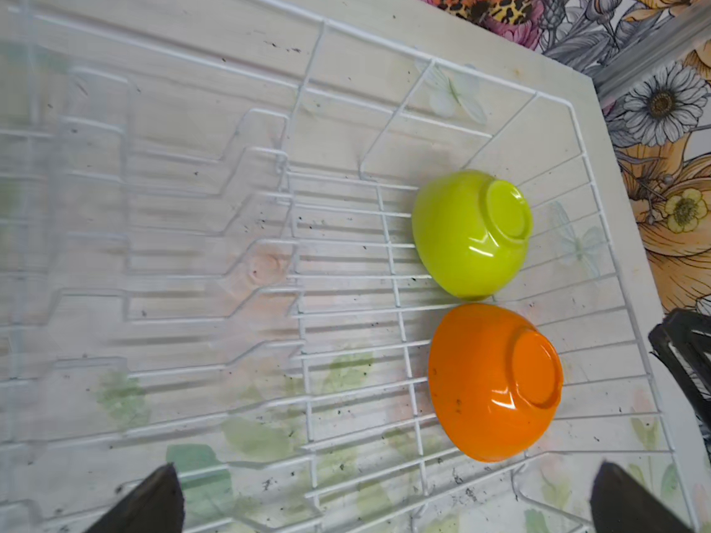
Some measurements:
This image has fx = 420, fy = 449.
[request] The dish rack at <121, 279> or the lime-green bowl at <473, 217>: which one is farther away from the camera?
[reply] The lime-green bowl is the farther one.
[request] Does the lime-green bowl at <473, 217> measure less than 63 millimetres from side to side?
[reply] No.
